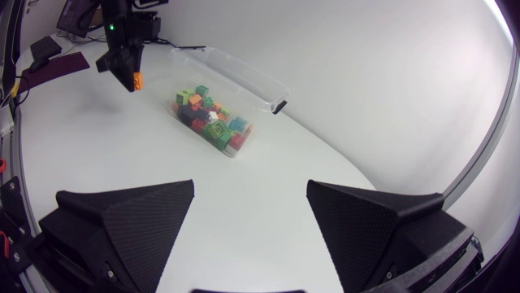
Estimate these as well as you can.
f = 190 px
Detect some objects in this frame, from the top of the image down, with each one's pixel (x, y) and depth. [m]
green block: [201, 90]; 0.388 m
clear plastic container: [215, 94]; 0.373 m
green block: [182, 98]; 0.430 m
green block: [207, 102]; 0.399 m
blue block: [238, 124]; 0.387 m
red block: [197, 125]; 0.447 m
green block: [215, 130]; 0.427 m
green block: [222, 141]; 0.432 m
red block: [236, 141]; 0.413 m

